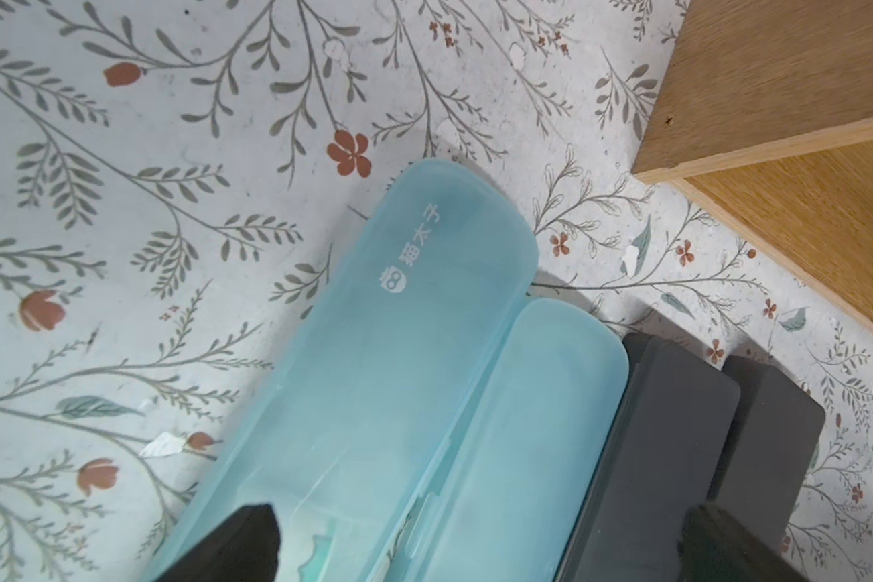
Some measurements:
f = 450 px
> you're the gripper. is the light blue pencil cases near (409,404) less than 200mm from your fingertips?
yes
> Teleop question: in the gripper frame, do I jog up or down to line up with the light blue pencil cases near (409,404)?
down
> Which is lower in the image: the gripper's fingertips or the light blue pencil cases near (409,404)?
the gripper's fingertips
